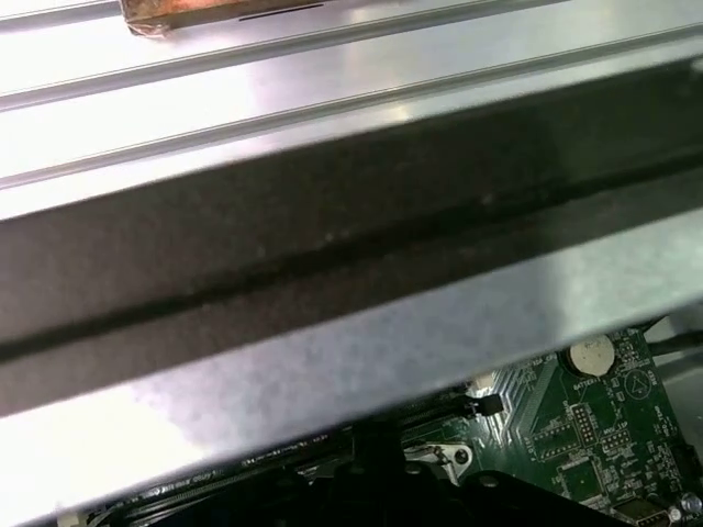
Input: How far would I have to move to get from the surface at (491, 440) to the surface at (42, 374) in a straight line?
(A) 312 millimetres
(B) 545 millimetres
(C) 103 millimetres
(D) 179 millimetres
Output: (D)
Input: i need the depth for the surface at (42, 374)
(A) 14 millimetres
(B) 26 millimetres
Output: (B)
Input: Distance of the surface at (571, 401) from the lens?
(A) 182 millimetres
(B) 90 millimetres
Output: (A)
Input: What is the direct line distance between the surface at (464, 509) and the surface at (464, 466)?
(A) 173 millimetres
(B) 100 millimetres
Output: (B)
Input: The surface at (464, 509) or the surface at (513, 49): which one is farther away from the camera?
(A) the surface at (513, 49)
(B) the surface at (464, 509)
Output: (A)
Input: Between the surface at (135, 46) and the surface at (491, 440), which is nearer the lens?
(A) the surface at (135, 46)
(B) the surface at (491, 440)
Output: (B)
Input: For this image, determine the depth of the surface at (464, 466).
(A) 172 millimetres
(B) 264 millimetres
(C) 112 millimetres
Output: (A)
